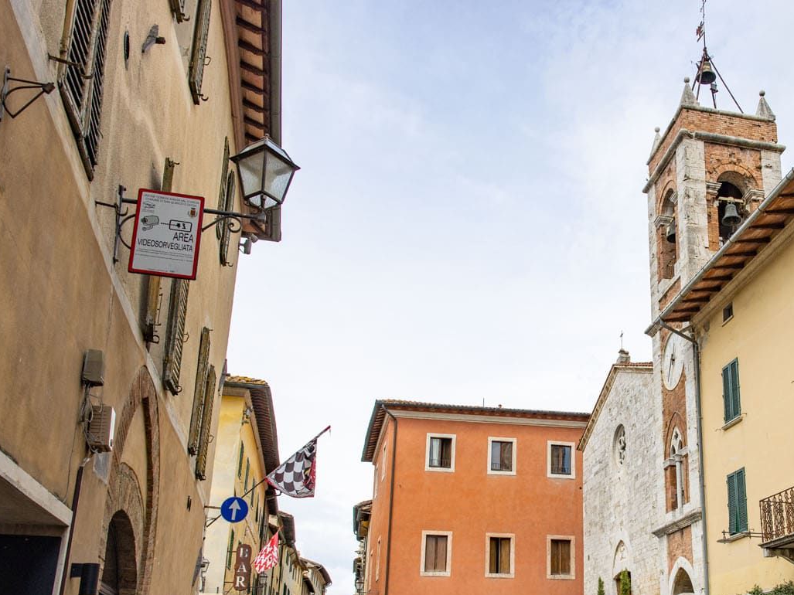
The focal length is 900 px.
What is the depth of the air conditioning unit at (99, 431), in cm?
612.1
